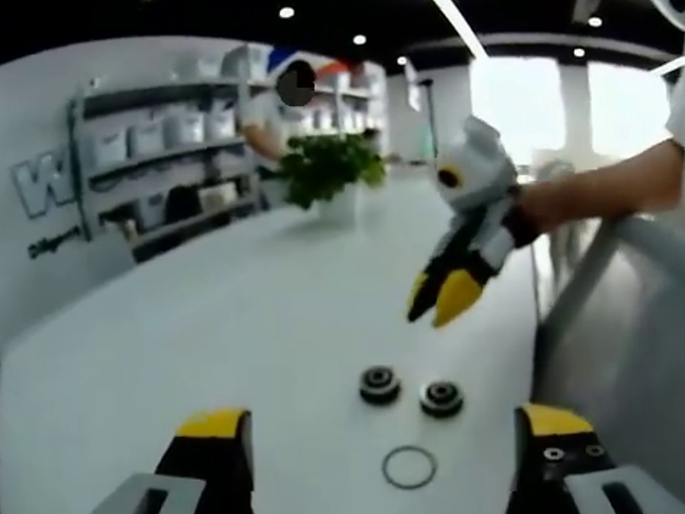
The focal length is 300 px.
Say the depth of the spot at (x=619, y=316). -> About 20.0 centimeters.
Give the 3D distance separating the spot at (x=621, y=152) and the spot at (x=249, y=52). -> I get 532.0 centimeters.
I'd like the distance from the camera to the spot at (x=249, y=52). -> About 220.5 centimeters.
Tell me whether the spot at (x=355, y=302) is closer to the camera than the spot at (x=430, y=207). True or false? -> true
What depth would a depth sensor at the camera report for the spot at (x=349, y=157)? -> It's 88.3 centimeters away.
